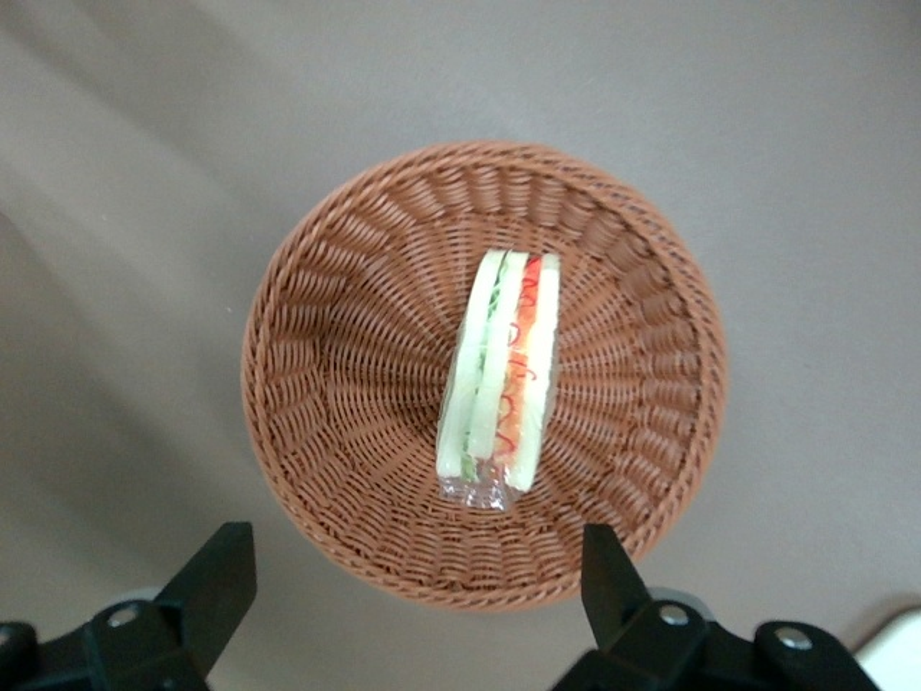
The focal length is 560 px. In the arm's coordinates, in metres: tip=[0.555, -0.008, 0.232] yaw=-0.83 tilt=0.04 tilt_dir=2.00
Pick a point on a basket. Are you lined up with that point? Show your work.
Basket: at (356, 315)
Where the gripper would land: (447, 421)
Error right in the picture: about -0.066 m
Error up in the picture: about 0.044 m
Picture right, in the arm's axes = (cos(yaw), sin(yaw)) = (cos(-0.83), sin(-0.83)) = (0.675, -0.738)
Picture up, in the arm's axes = (-sin(yaw), cos(yaw)) = (0.738, 0.675)
Move = error right * picture right + error up * picture up = -0.066 * (0.675, -0.738) + 0.044 * (0.738, 0.675) = (-0.012, 0.078) m
New position = tip + move = (0.555, -0.008) + (-0.012, 0.078) = (0.543, 0.070) m
Distance to move = sqrt((-0.012)^2 + 0.078^2) = 0.079 m
Lined up (within 0.02 m)? 0.079 >= 0.02, so no
